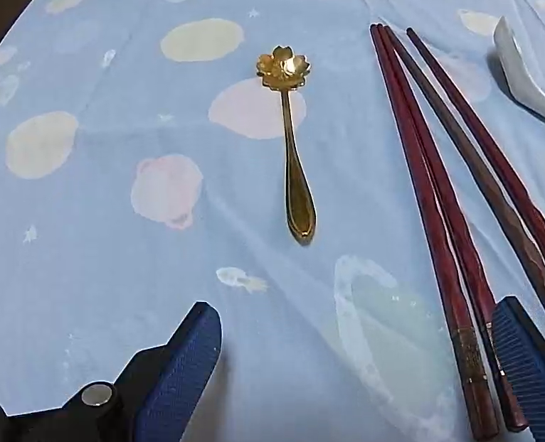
### In terms of distance from the camera, does the point at (x=491, y=202) exceed the point at (x=440, y=362)? Reply YES or NO.
YES.

### whats closer to the camera the point at (x=163, y=207) or the point at (x=510, y=429)
point at (x=510, y=429)

### Compute the norm of the vector from the point at (x=536, y=292) to the point at (x=134, y=206). In centimeters, please. A rough figure will do. Number only.
17

### As seen in the photo, which lies farther from the camera: the point at (x=41, y=30) or the point at (x=536, y=292)?
point at (x=41, y=30)

### From the camera, how far is the point at (x=134, y=206)? In centimeters, please. A rough figure will do. Number only.
19

